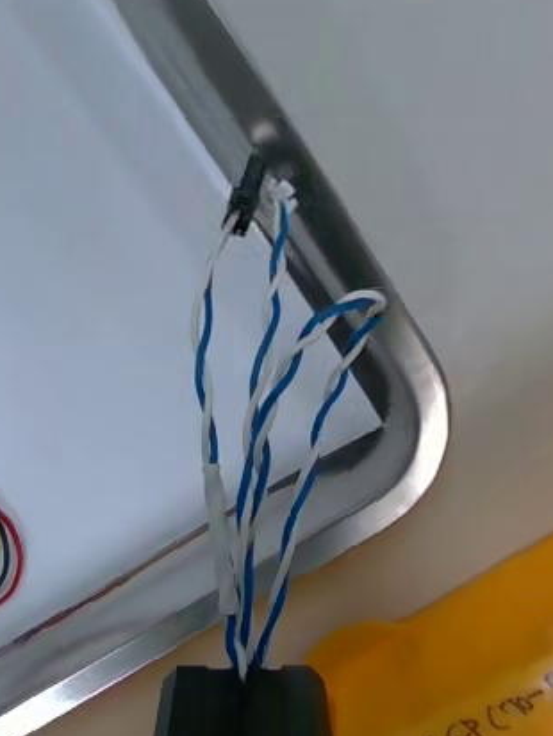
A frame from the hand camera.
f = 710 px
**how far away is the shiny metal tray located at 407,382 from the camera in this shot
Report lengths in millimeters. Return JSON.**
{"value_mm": 210}

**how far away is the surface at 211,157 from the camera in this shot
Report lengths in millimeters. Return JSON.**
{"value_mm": 210}

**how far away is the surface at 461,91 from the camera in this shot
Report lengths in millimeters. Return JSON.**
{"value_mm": 212}

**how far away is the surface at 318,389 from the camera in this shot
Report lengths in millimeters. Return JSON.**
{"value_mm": 228}

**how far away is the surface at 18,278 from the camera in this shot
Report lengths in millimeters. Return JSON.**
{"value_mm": 218}

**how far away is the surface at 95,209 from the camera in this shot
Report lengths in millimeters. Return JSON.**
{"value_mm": 214}

